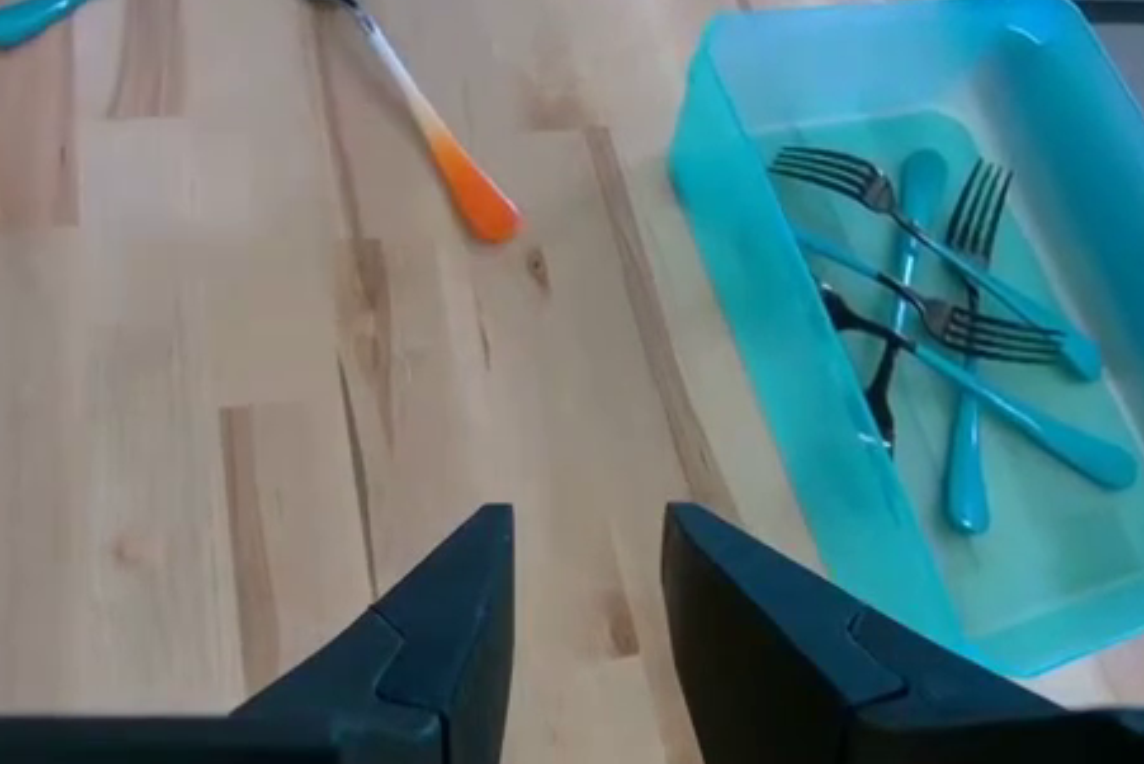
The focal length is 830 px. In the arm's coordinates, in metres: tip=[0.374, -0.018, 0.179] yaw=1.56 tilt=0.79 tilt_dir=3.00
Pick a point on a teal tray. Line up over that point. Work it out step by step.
Teal tray: pixel (970, 77)
Where the gripper would land: (484, 686)
Offset right in the image ~ 0.227 m
Offset up in the image ~ 0.279 m
Image right, in the arm's axes = (cos(yaw), sin(yaw)) = (cos(1.56), sin(1.56)) = (0.011, 1.000)
Image up, in the arm's axes = (-sin(yaw), cos(yaw)) = (-1.000, 0.011)
Move = offset right * image right + offset up * image up = 0.227 * (0.011, 1.000) + 0.279 * (-1.000, 0.011) = (-0.277, 0.230) m
Target = tip + move = (0.374, -0.018) + (-0.277, 0.230) = (0.097, 0.212) m
Length of the move = sqrt((-0.277)**2 + 0.230**2) = 0.360 m
Already lined up (within 0.02 m)? 0.360 >= 0.02, so no
